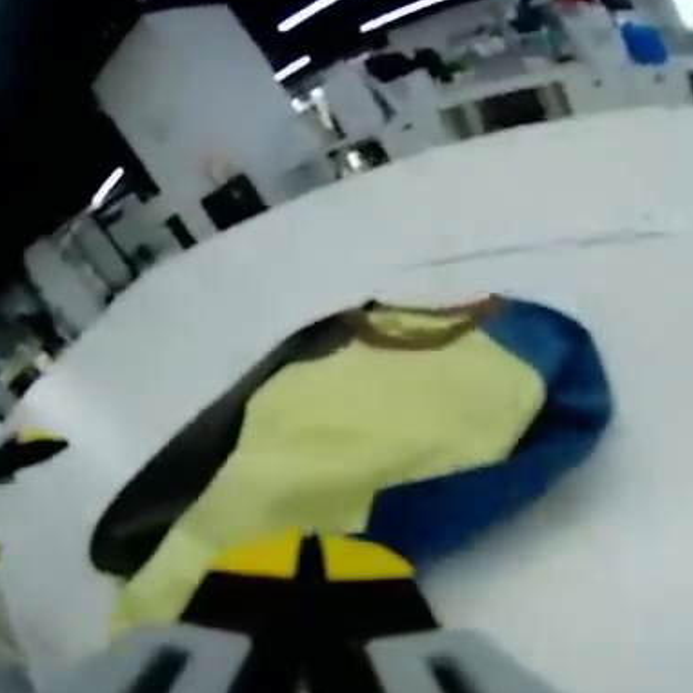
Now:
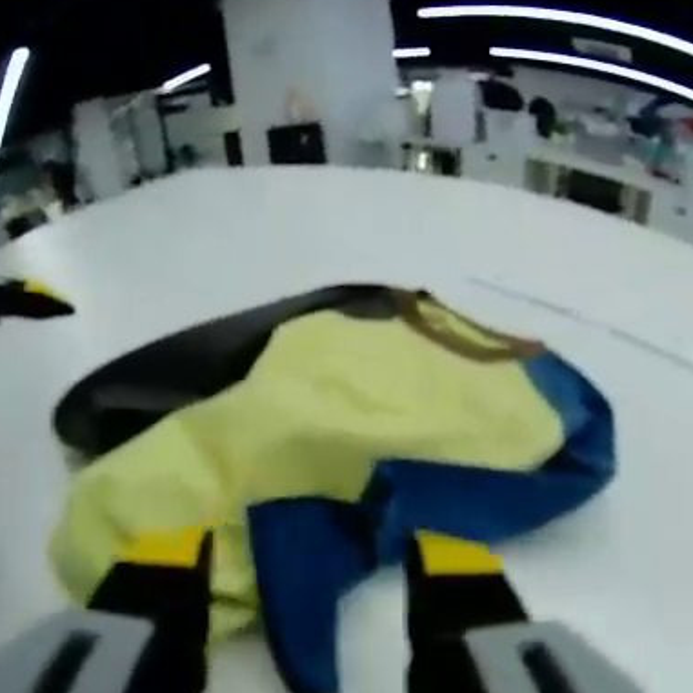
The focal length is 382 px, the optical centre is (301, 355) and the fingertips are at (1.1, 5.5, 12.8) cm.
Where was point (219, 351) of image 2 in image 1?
[207, 444]
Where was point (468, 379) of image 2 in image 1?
[433, 371]
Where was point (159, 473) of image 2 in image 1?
[173, 581]
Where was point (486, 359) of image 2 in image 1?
[447, 341]
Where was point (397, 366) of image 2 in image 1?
[362, 391]
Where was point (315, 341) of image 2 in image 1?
[283, 400]
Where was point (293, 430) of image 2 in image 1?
[284, 495]
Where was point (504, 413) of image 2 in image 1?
[477, 390]
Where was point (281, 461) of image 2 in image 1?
[281, 528]
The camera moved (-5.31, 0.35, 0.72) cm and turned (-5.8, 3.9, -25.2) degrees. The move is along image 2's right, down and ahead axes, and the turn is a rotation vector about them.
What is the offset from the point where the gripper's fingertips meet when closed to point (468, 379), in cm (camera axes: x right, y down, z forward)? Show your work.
Match in image 1: (433, 371)
Lens distortion: too large to triangulate
Depth by eye ~ 26.1 cm
Right of the camera ~ 12.2 cm
Down from the camera ~ 1.8 cm
Offset = (right, down, depth) - fingertips = (12.2, 1.8, 26.1) - (1.1, 5.5, 12.8) = (11.1, -3.7, 13.3) cm
Between the fingers? no
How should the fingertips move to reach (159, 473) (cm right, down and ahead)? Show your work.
Match in image 1: (173, 581)
Lens distortion: too large to triangulate
Depth by eye ~ 16.4 cm
Right of the camera ~ -6.7 cm
Down from the camera ~ 5.6 cm
Offset = (right, down, depth) - fingertips = (-6.7, 5.6, 16.4) - (1.1, 5.5, 12.8) = (-7.8, 0.1, 3.6) cm
Between the fingers? no
